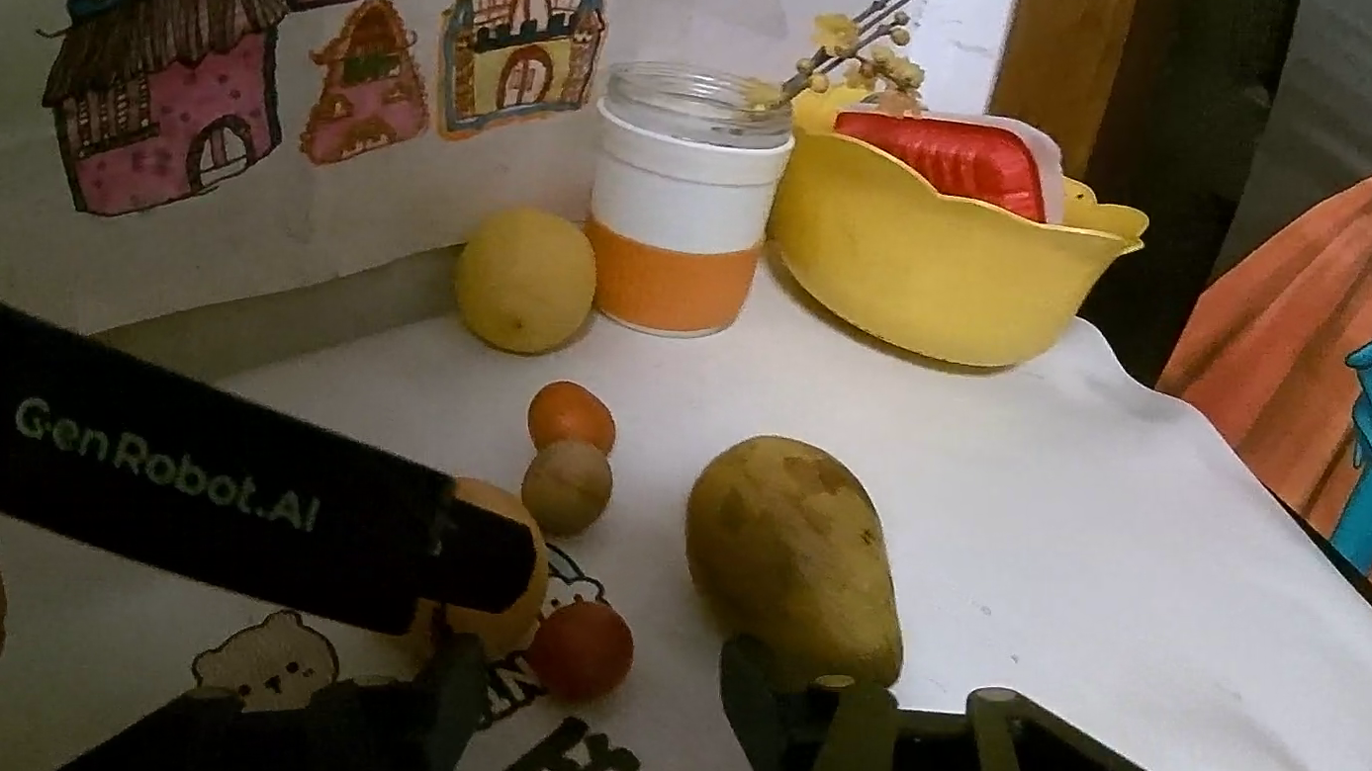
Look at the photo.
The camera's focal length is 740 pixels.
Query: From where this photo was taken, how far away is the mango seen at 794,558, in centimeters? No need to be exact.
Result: approx. 17 cm
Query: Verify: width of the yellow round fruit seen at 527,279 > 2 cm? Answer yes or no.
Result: yes
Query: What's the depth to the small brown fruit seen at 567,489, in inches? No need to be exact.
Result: approx. 8 in
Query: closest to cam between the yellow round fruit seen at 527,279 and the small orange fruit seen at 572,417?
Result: the small orange fruit
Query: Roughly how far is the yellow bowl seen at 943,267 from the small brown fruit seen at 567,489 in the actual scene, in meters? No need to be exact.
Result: approx. 0.19 m
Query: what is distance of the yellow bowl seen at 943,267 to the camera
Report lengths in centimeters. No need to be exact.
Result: approx. 28 cm
